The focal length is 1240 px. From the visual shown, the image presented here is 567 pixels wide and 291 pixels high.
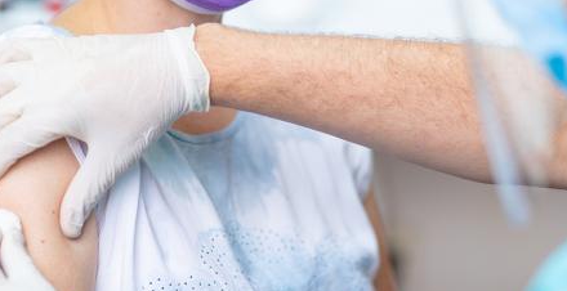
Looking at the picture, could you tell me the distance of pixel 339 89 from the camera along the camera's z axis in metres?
1.52

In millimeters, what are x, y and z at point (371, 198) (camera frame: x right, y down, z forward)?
(131, 79, 1831)

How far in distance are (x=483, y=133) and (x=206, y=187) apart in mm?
364

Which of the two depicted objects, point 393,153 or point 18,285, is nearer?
point 18,285

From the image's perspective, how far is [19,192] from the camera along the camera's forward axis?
142cm

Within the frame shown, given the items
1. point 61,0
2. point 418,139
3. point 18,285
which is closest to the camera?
point 18,285

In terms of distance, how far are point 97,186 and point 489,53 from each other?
19.5 inches

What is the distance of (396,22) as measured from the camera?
2791 mm

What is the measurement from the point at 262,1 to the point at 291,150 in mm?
1106

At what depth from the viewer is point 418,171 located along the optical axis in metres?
3.19

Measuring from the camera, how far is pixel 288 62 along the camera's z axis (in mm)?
1501

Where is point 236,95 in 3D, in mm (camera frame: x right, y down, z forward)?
(-56, -59, 1472)

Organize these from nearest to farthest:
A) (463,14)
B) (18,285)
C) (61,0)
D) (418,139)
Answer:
(463,14) < (18,285) < (418,139) < (61,0)

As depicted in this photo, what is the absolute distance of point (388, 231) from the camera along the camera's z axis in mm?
3214

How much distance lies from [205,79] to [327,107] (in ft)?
0.54

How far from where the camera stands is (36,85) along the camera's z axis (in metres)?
1.41

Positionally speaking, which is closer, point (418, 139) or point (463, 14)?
point (463, 14)

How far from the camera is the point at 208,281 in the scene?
150 cm

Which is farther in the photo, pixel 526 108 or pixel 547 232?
pixel 547 232

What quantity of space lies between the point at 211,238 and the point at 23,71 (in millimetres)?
310

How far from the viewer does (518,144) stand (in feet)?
3.45

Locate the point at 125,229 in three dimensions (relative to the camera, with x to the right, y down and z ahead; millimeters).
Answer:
(-189, 101, 1488)

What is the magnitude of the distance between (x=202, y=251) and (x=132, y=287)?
0.11 metres
